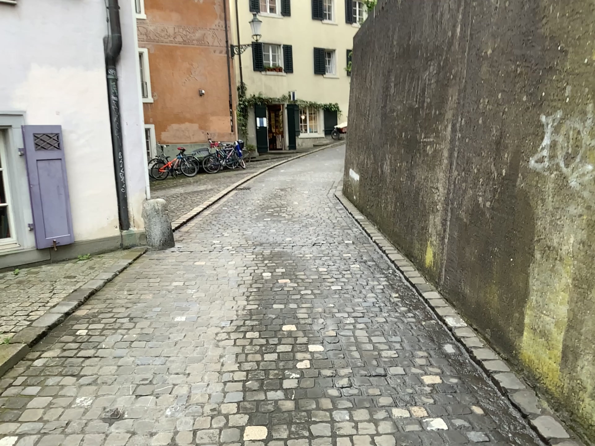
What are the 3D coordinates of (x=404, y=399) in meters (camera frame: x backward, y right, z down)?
(-2.50, 0.56, 0.89)

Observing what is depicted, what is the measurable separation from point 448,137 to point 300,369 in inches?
83.3

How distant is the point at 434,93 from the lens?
4.13 metres

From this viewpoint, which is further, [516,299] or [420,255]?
[420,255]

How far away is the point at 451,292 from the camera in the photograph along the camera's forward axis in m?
3.61

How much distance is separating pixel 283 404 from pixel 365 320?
1139 mm

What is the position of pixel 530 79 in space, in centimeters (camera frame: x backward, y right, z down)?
(-265, 127, -77)

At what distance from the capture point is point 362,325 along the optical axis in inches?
133

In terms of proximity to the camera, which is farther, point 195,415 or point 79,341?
point 79,341

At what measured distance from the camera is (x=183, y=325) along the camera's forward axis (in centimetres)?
341

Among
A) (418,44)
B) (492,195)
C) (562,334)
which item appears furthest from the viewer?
(418,44)

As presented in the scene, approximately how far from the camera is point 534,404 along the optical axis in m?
2.37

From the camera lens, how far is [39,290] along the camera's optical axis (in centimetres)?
399

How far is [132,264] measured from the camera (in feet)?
15.5

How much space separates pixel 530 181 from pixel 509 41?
89 cm

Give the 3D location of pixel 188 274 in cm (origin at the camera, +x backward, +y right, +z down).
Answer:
(-449, -94, 46)

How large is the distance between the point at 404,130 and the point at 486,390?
3.02 metres

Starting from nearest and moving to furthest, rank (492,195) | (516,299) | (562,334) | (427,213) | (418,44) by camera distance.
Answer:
(562,334)
(516,299)
(492,195)
(427,213)
(418,44)

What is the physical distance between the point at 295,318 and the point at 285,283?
73 centimetres

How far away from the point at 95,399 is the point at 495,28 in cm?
316

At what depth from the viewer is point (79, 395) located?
2576 millimetres

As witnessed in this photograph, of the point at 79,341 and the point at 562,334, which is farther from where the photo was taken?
the point at 79,341

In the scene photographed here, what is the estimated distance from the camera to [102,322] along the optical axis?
345cm
